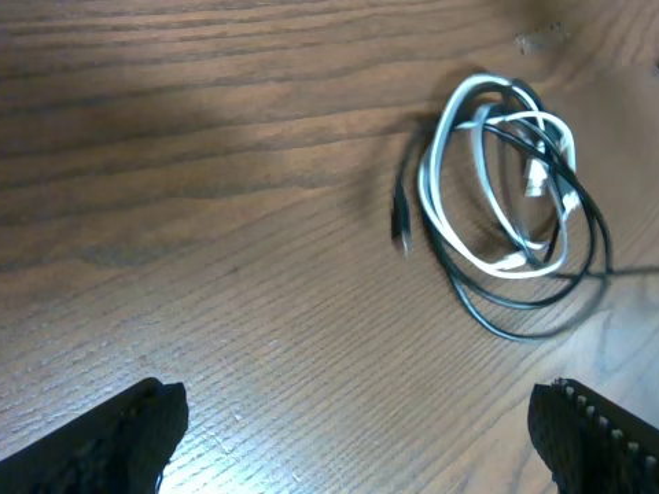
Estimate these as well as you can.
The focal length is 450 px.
### Is the spot at column 603, row 379 or the spot at column 301, row 275 the nearer one? Answer in a sentence.
The spot at column 301, row 275 is closest.

### Is the spot at column 374, row 412 or the spot at column 433, row 29 the nearer one? Answer in a sentence.
The spot at column 374, row 412 is closest.

### Is the spot at column 301, row 222 or the spot at column 150, row 461 the nearer one? Answer in a sentence.
The spot at column 150, row 461 is closest.

### Depth to the spot at column 61, row 280, please. Report lengths in inches. Answer in a sentence.
The spot at column 61, row 280 sits about 6.3 inches away.

